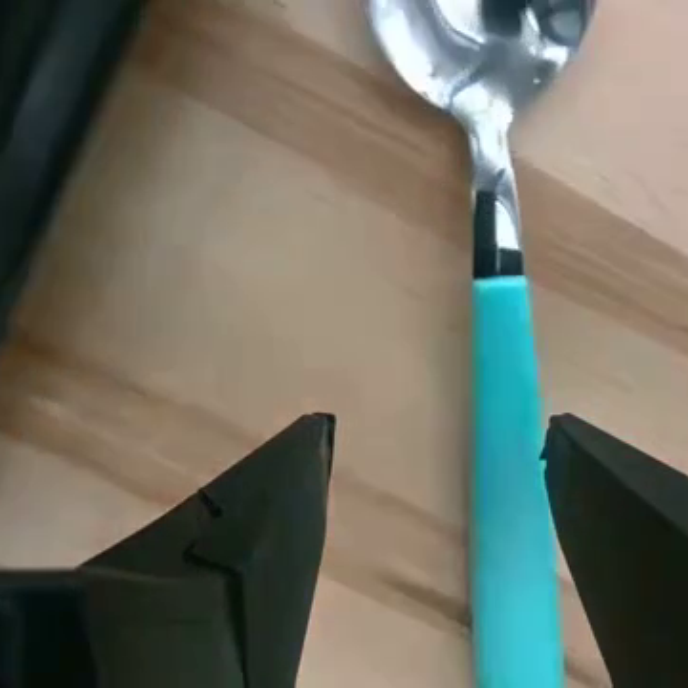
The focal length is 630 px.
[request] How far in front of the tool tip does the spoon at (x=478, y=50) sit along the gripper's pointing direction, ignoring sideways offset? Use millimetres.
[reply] 23 millimetres along the approach axis.
